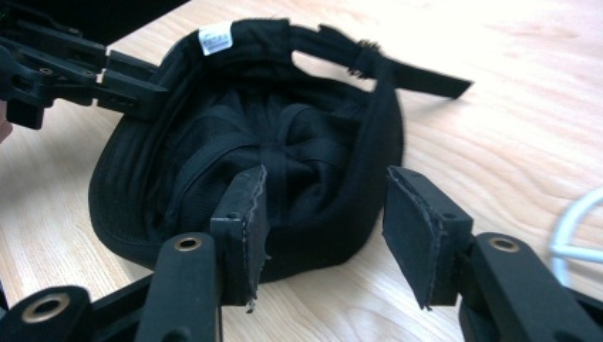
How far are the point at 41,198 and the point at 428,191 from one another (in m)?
0.28

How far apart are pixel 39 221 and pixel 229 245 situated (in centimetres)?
22.7

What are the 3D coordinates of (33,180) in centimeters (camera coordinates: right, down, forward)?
(-21.8, 0.8, 24.9)

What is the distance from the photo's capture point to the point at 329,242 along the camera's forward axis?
0.13 meters

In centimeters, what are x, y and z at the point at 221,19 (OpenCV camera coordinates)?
(-9.6, -18.2, 37.0)

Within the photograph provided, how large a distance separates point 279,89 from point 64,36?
151mm

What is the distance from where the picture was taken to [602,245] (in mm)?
147

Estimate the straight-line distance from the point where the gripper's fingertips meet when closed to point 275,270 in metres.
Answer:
0.06

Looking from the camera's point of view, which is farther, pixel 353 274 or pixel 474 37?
pixel 474 37

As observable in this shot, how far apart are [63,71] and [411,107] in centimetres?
22.2

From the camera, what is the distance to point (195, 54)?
232 millimetres

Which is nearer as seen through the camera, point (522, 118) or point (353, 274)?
point (353, 274)

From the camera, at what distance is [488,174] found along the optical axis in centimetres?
18.1

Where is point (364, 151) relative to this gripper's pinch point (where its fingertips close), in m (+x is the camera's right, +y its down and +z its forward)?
(0.019, -0.015, 0.021)

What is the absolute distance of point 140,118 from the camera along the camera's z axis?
212 mm

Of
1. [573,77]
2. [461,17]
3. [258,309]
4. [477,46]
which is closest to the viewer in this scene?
[258,309]

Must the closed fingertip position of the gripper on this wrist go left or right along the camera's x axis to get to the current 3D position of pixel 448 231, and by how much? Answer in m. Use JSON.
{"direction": "right", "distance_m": 0.025}

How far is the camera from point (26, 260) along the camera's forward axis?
0.20 m

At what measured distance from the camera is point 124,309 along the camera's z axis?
6.2 cm

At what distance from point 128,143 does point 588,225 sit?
0.878 feet

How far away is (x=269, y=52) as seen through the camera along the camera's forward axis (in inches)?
8.62

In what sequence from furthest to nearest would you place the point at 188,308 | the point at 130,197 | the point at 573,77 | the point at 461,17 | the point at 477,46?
the point at 461,17 > the point at 477,46 > the point at 573,77 > the point at 130,197 > the point at 188,308

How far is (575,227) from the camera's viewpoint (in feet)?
0.50

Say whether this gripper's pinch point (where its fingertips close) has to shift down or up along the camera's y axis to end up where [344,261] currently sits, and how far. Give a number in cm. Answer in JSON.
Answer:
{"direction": "down", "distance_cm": 4.1}

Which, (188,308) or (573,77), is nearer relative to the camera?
(188,308)

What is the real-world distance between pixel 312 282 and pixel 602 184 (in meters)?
0.17

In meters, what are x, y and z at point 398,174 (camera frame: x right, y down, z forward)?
(0.030, 0.001, 0.095)
